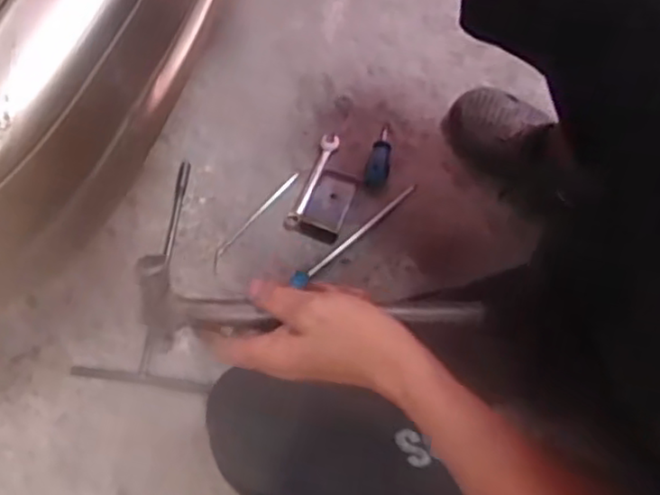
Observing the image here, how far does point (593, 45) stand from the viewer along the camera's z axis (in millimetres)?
621

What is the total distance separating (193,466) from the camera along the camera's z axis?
81.2cm

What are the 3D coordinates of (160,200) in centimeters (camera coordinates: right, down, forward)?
(-22.6, -6.2, 90.0)

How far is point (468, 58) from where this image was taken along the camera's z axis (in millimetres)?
998

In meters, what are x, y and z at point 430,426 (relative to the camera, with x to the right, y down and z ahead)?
(0.062, 0.114, 0.462)

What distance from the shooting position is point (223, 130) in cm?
93.0

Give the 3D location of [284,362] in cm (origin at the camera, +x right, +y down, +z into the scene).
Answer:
(-3.2, 7.8, 47.2)

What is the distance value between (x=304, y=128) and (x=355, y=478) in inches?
19.06

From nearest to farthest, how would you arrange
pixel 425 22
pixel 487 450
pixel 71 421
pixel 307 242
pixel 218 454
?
pixel 487 450, pixel 218 454, pixel 71 421, pixel 307 242, pixel 425 22

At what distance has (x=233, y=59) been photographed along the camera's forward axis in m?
0.978

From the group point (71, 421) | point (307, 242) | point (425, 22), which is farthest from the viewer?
point (425, 22)

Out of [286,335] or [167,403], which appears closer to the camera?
[286,335]

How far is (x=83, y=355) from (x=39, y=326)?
73 millimetres

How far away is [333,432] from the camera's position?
2.154 ft

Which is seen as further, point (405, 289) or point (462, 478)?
point (405, 289)

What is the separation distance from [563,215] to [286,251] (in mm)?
335

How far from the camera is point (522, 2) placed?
619mm

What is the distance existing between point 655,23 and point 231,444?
1.716 feet

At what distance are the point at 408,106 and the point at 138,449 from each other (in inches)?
22.75

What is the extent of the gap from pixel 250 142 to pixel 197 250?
0.172 metres

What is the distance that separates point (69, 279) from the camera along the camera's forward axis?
2.944 ft

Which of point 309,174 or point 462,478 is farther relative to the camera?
point 309,174

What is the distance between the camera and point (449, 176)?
919 mm
